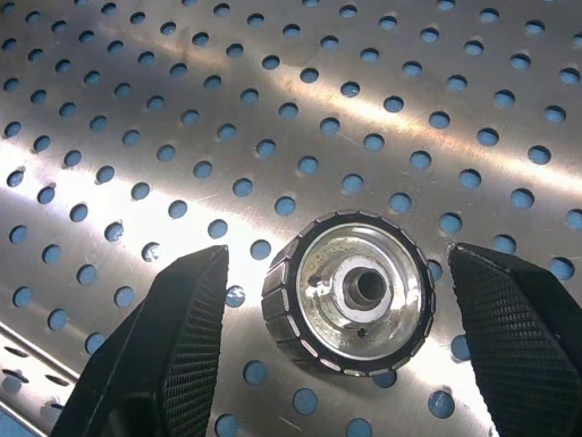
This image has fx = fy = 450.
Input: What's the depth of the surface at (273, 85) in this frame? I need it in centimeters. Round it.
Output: 19 centimeters.
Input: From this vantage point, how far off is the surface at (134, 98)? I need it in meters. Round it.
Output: 0.19 meters.
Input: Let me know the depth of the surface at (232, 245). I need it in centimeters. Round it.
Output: 16 centimeters.
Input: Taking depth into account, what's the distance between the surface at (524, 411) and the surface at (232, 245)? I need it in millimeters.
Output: 111 millimeters.
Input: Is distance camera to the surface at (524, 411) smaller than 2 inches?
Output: No.
